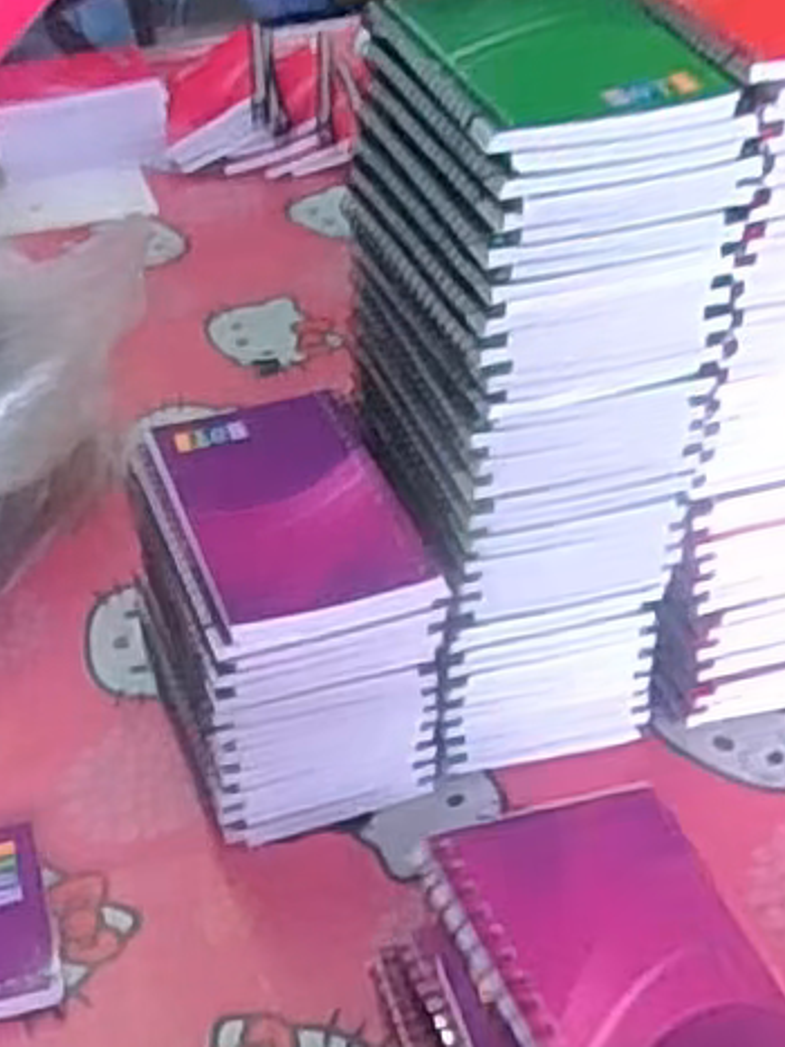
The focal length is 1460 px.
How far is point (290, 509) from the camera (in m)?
0.56
